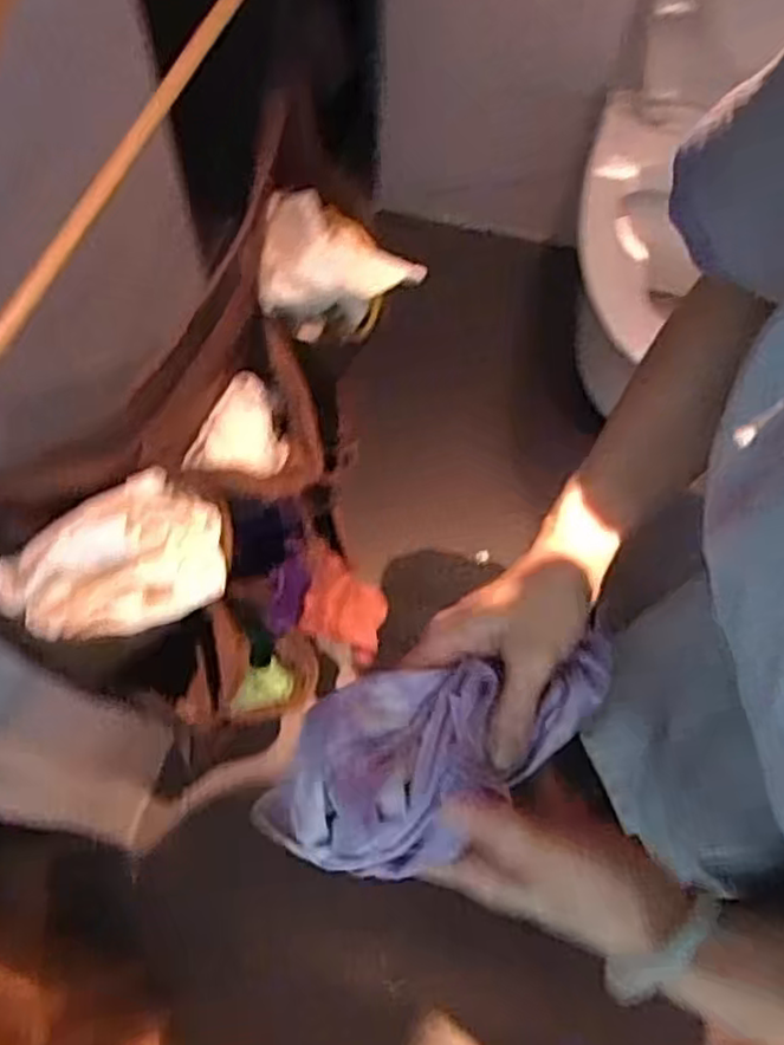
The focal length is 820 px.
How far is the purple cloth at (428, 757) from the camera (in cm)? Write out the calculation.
Edge pixels: (591, 631), (350, 875)
Physical size: about 17.9 cm
Size in the image = sqrt((591 - 350)^2 + (875 - 631)^2) = 343 px
Depth = focal length * physical size / size in the image = 820 * 17.9 / 343 = 42.8 cm
